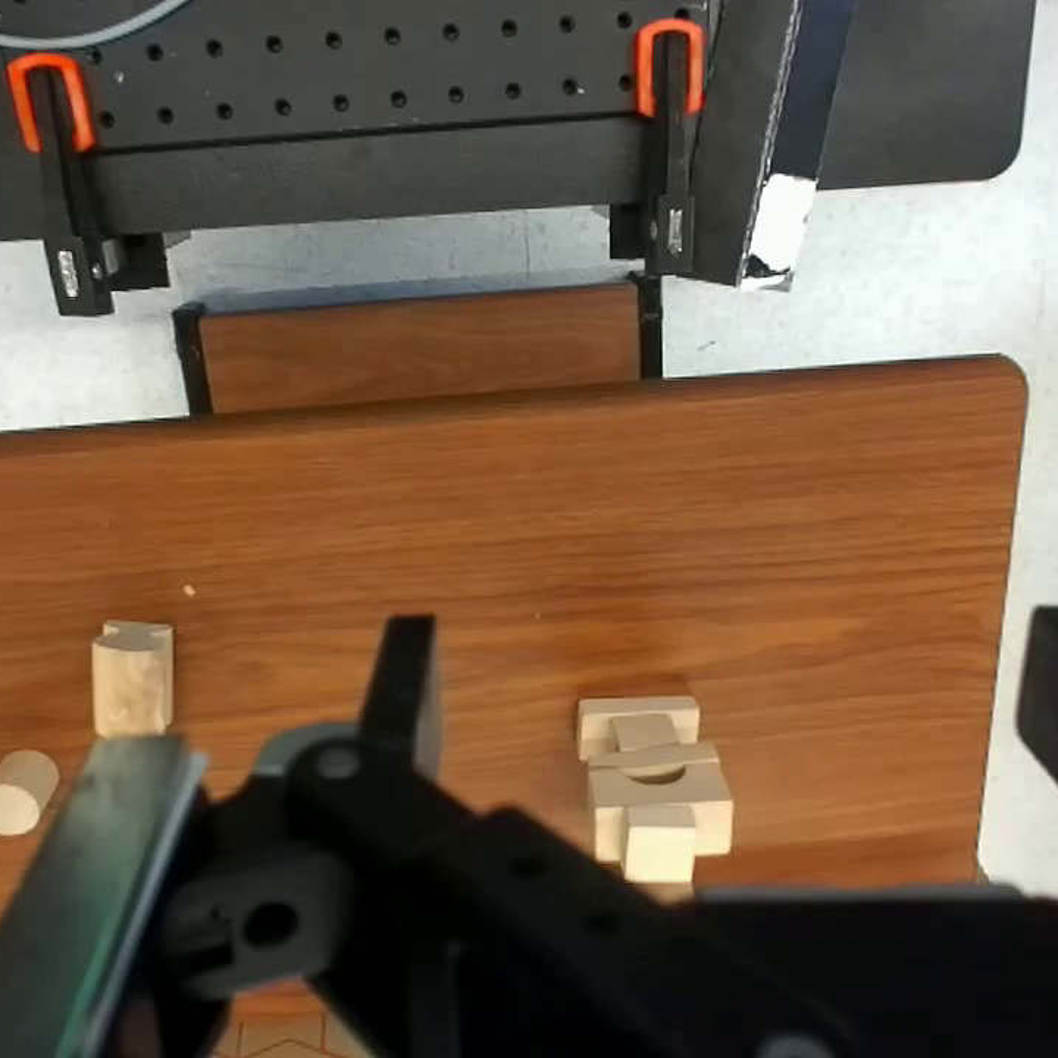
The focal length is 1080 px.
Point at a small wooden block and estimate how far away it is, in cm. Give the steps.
Position in the image: (132, 651)
Edge pixels: (93, 679), (172, 679)
Apparent span = 172 - 93 = 79 px
Physical span: about 3.6 cm
Distance = focal length * physical span / apparent span = 1080 * 3.6 / 79 = 49.2 cm
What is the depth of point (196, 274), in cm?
115.5
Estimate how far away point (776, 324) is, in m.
1.251
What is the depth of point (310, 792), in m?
0.108
